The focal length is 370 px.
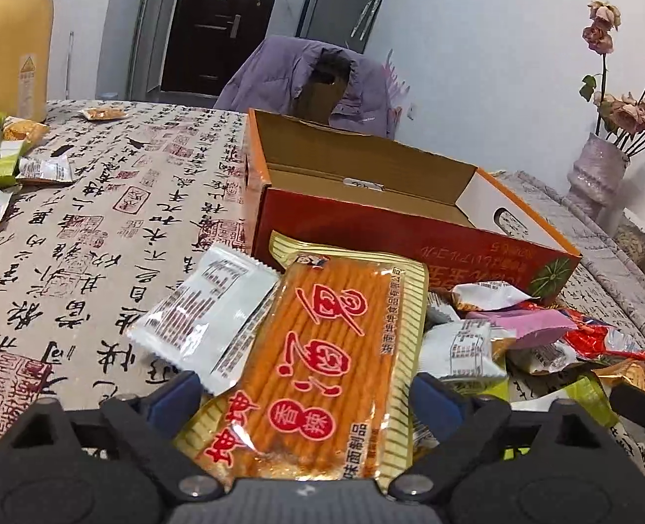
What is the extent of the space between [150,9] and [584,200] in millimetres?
3844

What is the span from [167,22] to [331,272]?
469.5 centimetres

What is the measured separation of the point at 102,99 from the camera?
2.216m

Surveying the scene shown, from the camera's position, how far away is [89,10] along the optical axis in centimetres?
170.0

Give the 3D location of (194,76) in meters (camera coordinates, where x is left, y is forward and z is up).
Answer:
(1.548, 3.980, 2.326)

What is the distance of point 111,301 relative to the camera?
19.3 cm

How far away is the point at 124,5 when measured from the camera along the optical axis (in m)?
2.053

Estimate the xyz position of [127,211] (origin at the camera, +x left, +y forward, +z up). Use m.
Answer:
(0.160, 0.275, 0.044)

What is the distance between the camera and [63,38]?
5.729 feet

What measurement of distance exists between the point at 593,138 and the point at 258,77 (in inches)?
38.84

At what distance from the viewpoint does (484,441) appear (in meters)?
0.070

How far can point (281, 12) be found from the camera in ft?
12.390

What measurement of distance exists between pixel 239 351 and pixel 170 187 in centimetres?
23.8

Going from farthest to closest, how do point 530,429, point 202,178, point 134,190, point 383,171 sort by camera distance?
point 383,171, point 202,178, point 134,190, point 530,429

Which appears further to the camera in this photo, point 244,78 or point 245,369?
point 244,78

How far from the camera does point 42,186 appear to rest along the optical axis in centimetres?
27.1

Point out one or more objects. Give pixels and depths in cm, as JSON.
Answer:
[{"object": "desk", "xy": [63, 265], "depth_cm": 20.3}, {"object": "orange pack", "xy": [324, 368], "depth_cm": 14.3}, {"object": "open box", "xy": [409, 215], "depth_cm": 23.8}]

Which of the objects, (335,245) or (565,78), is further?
(565,78)
